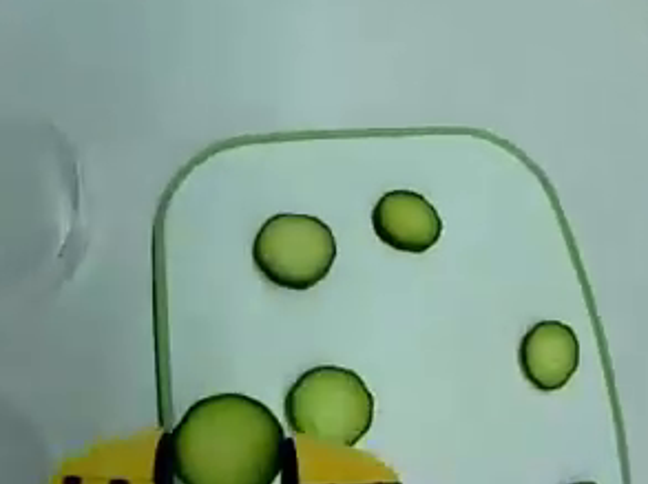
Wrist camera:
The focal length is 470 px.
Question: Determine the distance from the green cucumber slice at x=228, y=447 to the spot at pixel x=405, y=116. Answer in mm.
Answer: 199 millimeters

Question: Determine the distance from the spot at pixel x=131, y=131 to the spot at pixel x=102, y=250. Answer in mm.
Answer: 68 millimeters

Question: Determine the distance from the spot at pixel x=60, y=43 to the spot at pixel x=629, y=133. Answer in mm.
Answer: 400 millimeters

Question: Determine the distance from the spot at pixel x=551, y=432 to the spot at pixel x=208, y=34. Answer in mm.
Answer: 284 millimeters

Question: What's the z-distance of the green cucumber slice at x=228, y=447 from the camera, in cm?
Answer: 10.7 centimeters

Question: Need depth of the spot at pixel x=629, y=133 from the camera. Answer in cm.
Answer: 28.8 centimeters

